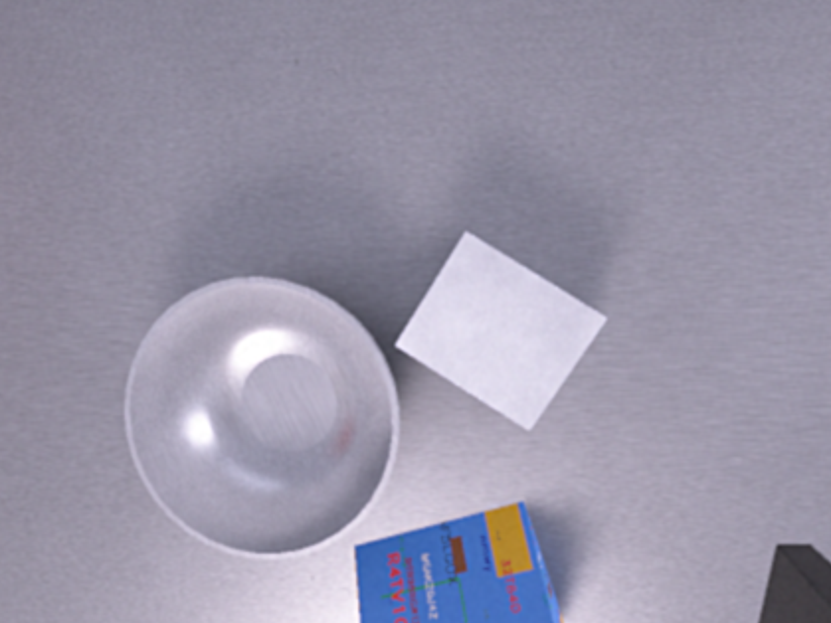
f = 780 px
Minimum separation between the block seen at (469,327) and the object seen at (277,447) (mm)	8
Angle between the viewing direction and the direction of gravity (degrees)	8
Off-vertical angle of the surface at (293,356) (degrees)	86
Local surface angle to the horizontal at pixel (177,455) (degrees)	64
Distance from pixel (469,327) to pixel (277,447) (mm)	139
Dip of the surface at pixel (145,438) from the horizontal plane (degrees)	80
